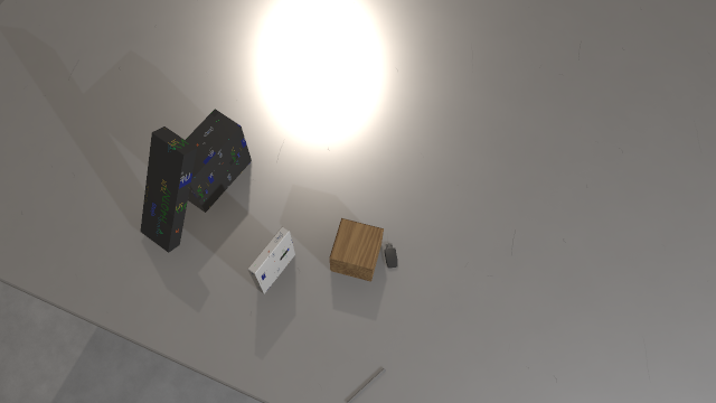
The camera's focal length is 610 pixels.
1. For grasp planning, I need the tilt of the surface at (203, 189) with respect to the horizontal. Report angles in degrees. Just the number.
90
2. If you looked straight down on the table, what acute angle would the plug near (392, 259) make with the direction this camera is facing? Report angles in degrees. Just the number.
10
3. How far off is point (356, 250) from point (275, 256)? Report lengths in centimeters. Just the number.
9.2
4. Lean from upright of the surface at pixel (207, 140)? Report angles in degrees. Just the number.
90
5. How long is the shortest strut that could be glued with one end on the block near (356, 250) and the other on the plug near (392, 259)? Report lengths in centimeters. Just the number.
0.5
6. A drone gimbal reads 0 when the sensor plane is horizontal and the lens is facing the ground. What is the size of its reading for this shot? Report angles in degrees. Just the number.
24
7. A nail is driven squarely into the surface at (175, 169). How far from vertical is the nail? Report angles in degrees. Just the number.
60
